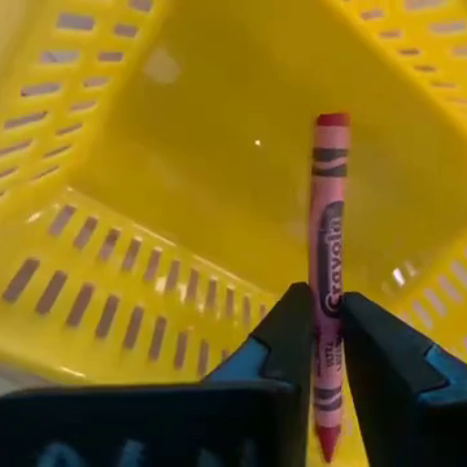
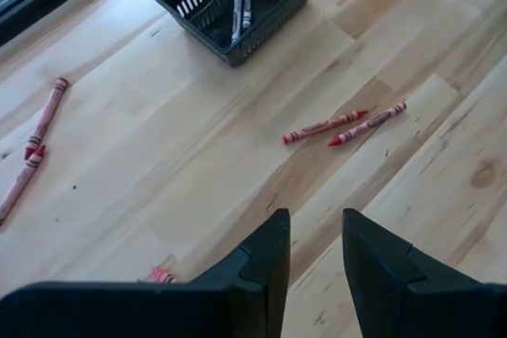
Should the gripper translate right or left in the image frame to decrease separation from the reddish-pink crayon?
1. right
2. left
2
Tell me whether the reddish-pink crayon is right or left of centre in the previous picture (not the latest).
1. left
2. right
2
